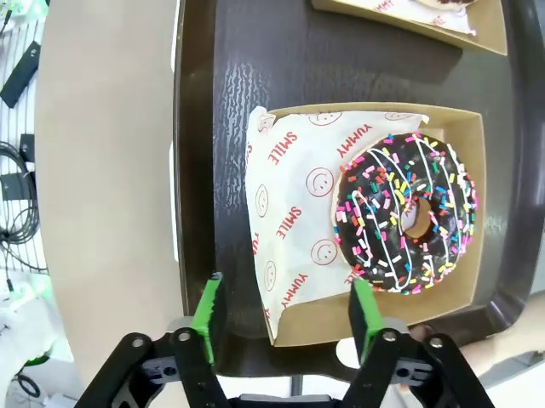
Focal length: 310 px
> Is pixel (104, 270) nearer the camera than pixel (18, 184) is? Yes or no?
Yes.
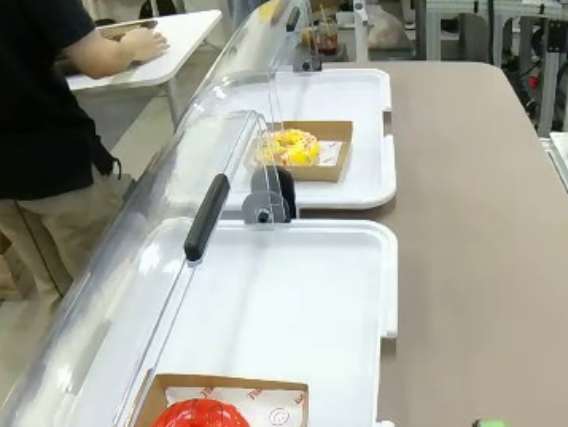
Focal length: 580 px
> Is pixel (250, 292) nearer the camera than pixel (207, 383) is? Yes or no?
No.
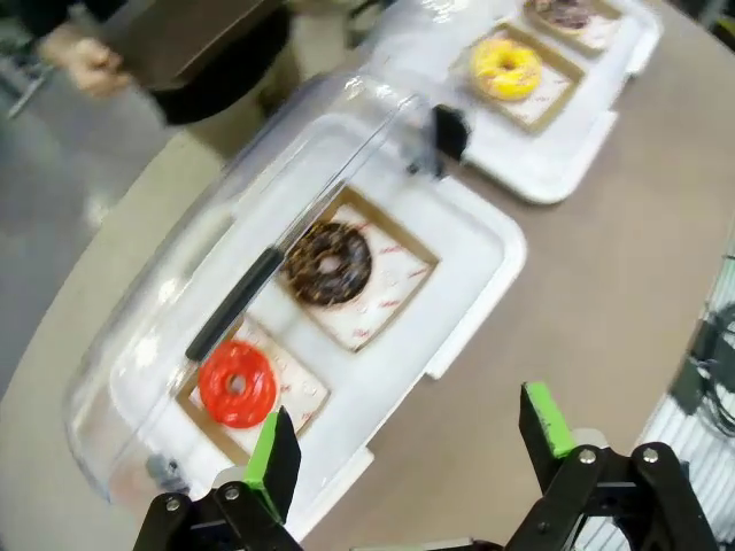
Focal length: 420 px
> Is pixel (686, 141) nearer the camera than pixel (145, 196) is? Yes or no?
Yes.
